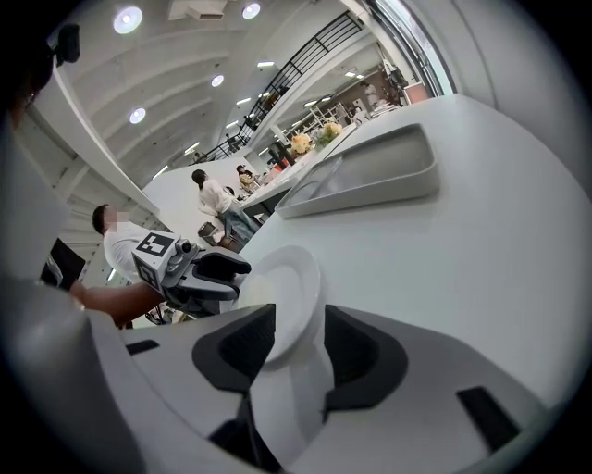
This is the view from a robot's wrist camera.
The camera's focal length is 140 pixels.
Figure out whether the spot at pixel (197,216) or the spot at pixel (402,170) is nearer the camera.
the spot at pixel (402,170)
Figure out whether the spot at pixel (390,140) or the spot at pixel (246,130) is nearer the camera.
the spot at pixel (390,140)
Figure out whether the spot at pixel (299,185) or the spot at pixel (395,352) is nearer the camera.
the spot at pixel (395,352)
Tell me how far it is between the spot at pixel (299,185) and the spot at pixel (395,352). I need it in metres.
0.39 m
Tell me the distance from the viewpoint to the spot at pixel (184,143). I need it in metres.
4.26 m
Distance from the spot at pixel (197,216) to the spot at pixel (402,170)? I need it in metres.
4.59 m
